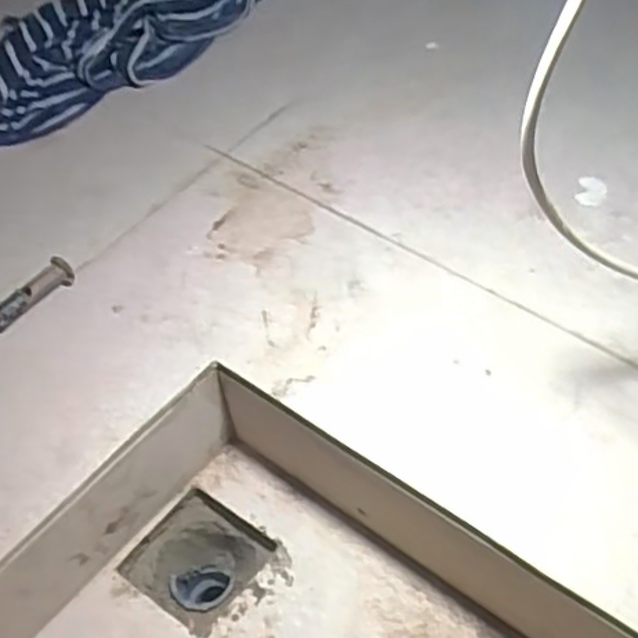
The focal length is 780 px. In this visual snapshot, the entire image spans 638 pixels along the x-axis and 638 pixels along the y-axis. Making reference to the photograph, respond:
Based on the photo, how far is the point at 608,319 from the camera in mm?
654

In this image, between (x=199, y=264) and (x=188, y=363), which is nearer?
(x=188, y=363)

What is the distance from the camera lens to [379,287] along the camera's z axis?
0.70 metres

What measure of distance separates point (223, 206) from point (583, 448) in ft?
1.32

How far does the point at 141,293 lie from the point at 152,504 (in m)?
0.19

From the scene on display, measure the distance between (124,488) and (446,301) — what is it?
0.31 meters

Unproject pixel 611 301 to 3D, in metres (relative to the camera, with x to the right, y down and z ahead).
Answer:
(0.252, -0.014, 0.665)

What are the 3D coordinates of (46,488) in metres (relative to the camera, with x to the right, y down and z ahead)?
(-0.203, 0.127, 0.585)

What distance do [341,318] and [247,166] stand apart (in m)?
0.22

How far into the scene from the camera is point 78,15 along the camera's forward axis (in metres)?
0.90

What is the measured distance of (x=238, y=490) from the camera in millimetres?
709

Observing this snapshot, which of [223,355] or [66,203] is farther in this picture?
[66,203]

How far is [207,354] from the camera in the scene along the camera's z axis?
0.66 meters

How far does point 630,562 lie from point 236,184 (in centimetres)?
50.5

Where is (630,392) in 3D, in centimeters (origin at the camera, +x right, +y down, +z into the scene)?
(24.7, 5.8, 60.2)

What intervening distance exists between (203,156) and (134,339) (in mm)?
237

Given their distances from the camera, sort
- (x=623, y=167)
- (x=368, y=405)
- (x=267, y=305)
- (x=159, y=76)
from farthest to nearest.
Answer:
(x=159, y=76) → (x=623, y=167) → (x=267, y=305) → (x=368, y=405)

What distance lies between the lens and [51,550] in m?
0.60

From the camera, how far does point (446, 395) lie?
614 millimetres

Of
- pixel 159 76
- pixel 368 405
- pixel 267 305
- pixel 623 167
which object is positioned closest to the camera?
pixel 368 405

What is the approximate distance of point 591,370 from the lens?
61.7 cm

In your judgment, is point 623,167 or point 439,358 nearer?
point 439,358

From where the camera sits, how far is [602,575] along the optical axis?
502 millimetres
